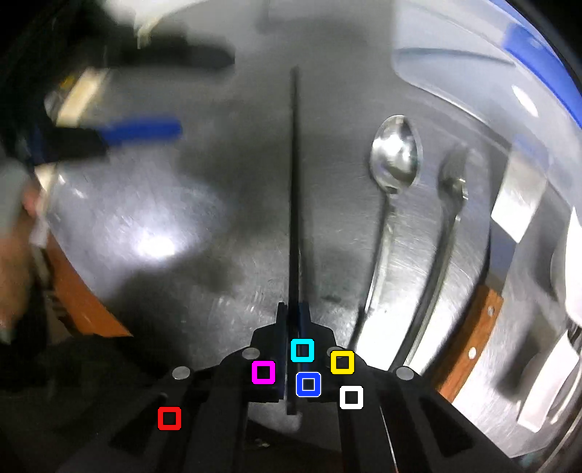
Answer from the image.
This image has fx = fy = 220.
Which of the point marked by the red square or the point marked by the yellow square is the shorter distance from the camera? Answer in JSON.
{"result": "point marked by the red square"}
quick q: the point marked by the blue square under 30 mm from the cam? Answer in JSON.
{"result": false}
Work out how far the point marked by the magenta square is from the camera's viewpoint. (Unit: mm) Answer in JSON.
{"result_mm": 67}
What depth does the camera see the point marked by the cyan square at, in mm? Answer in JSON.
{"result_mm": 77}
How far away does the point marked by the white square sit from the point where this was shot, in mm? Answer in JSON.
{"result_mm": 51}
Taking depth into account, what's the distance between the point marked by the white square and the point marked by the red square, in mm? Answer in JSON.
{"result_mm": 51}
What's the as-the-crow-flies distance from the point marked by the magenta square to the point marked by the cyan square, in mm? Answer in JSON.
{"result_mm": 18}
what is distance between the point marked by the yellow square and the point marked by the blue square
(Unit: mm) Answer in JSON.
{"result_mm": 15}
